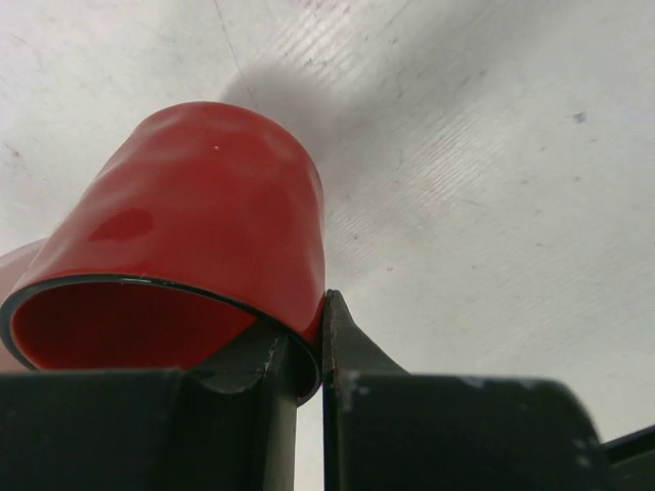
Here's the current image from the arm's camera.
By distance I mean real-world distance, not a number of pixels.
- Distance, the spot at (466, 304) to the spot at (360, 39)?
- 162 mm
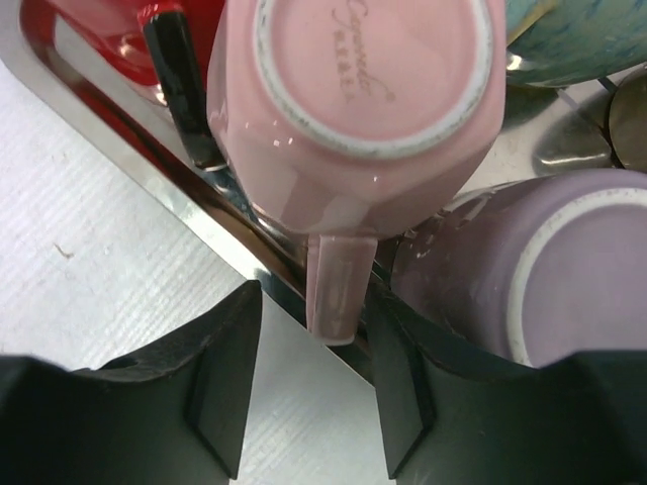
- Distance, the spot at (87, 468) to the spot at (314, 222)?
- 66 mm
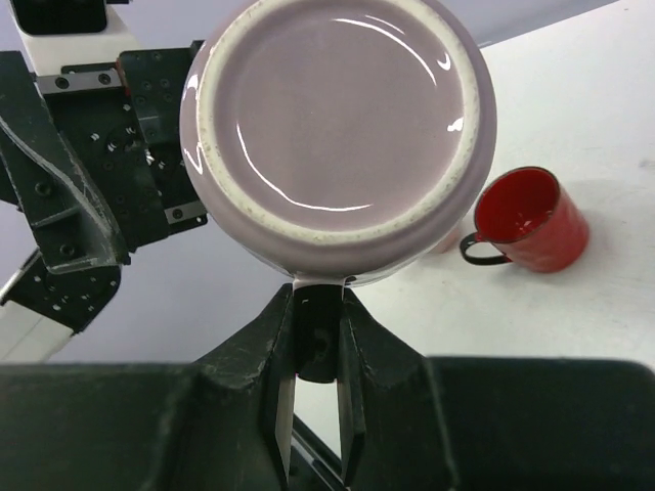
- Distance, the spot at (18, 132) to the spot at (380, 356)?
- 180 mm
